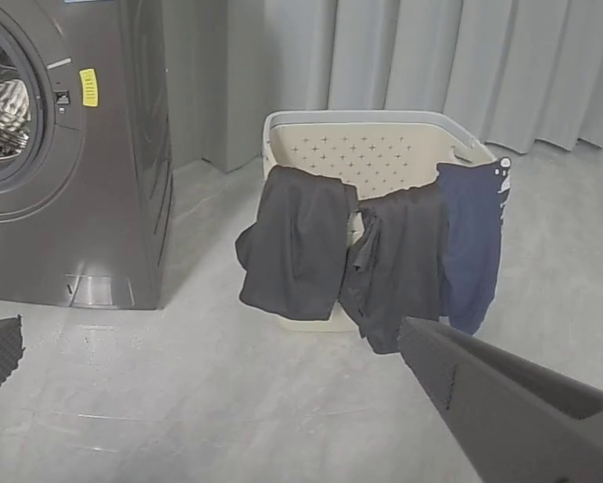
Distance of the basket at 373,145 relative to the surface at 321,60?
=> About 36.0 cm apart.
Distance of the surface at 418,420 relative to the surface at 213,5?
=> About 99.3 cm apart.
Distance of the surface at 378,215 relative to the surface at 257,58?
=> About 67.4 cm apart.
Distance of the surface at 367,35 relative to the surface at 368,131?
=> About 39.5 cm apart.
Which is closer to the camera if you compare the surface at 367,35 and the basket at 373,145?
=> Closer: the basket at 373,145
